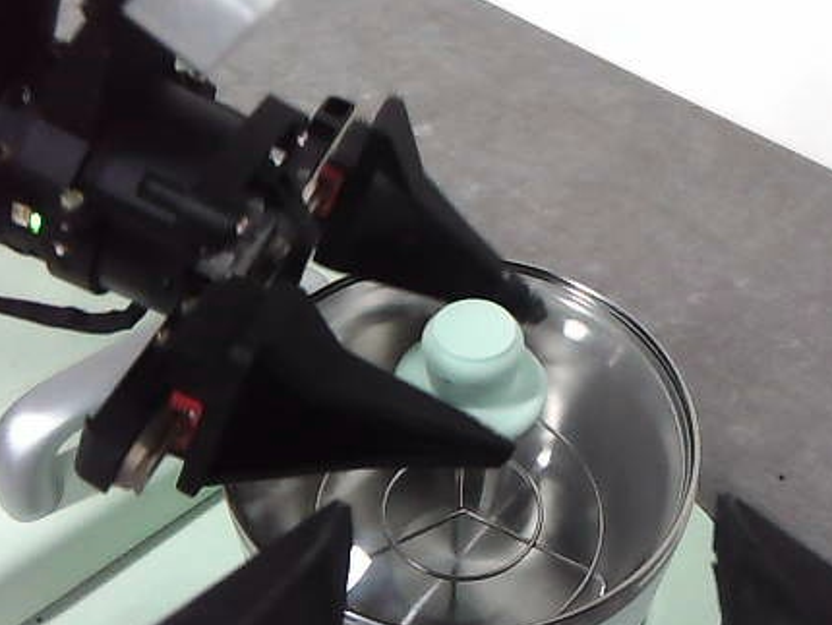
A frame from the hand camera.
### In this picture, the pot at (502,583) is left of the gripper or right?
Left.

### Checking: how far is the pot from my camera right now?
29.7 cm.

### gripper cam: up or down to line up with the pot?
Down.

